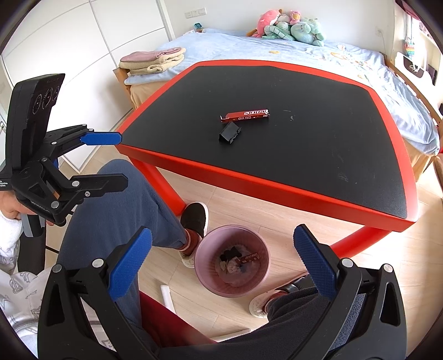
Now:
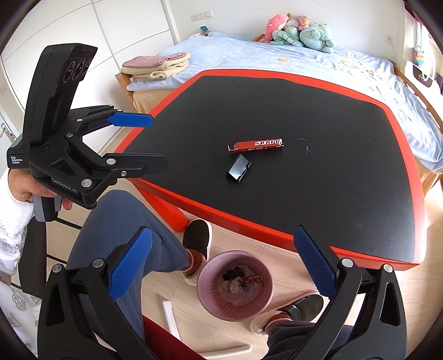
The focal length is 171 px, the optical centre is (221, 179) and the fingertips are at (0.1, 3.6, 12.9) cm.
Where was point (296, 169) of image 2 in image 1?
[281, 133]
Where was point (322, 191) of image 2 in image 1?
[306, 150]
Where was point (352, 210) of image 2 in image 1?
[336, 165]
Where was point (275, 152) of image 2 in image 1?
[262, 120]
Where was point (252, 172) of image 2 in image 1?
[242, 136]
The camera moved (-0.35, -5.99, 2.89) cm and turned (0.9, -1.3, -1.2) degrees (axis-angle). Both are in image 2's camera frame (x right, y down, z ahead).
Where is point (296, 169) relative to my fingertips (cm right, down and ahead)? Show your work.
Same point in image 1: (281, 133)
Lens distortion: too large to triangulate
Depth by eye ≈ 25.1 cm
Right of the camera ≈ 11.8 cm
Down from the camera ≈ -1.6 cm
Offset = (right, down, depth) - fingertips = (11.8, -1.6, 25.1) - (0.1, 3.6, 12.9) = (11.7, -5.2, 12.2) cm
Would closing now pinch that exact spot? no
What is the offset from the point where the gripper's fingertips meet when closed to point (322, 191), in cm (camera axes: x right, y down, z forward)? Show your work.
Same point in image 1: (306, 150)
Lens distortion: too large to triangulate
Depth by eye ≈ 22.1 cm
Right of the camera ≈ 14.9 cm
Down from the camera ≈ 1.8 cm
Offset = (right, down, depth) - fingertips = (14.9, 1.8, 22.1) - (0.1, 3.6, 12.9) = (14.8, -1.8, 9.2) cm
Would closing now pinch that exact spot? no
